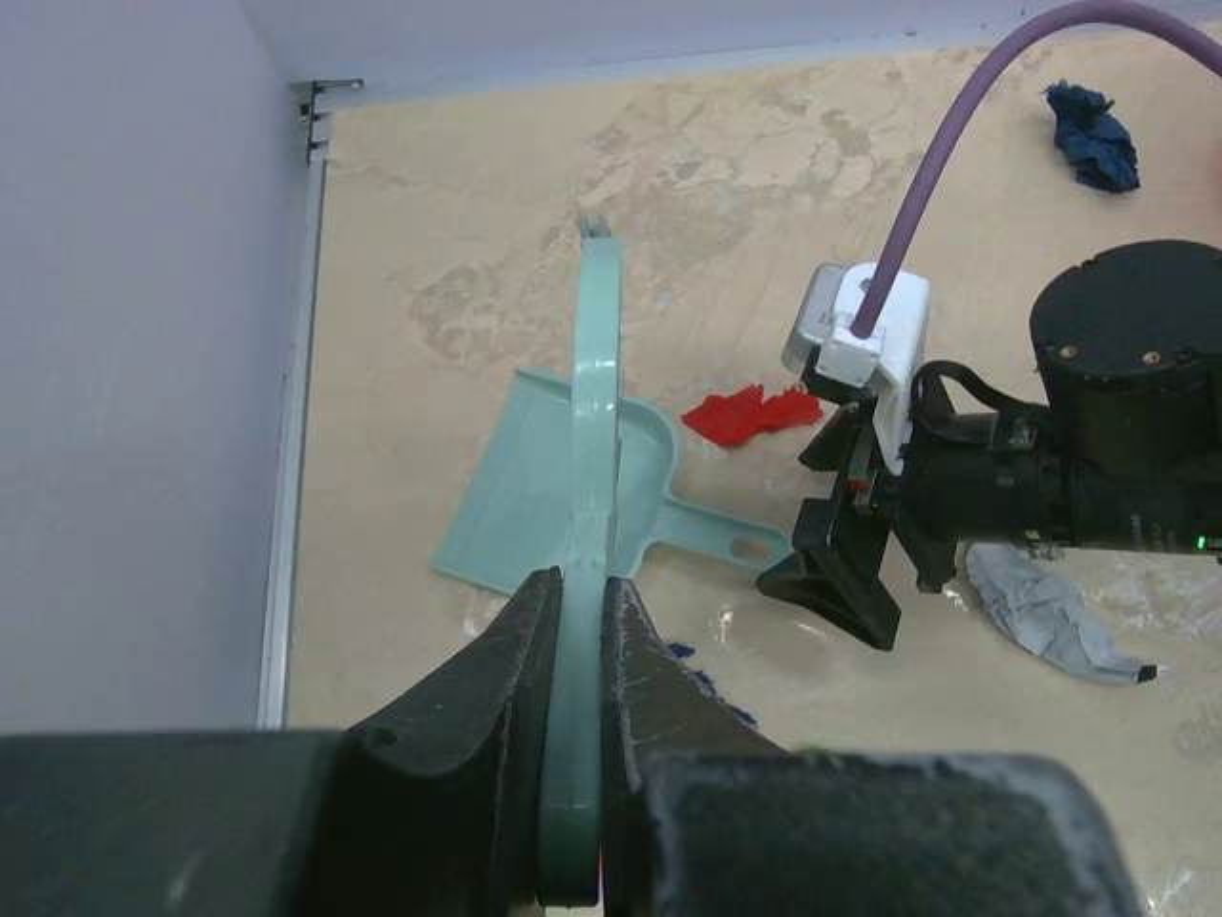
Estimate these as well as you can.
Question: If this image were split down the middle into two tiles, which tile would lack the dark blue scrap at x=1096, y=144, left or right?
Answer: left

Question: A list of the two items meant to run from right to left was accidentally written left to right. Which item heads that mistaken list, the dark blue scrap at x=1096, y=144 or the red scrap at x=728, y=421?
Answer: the red scrap

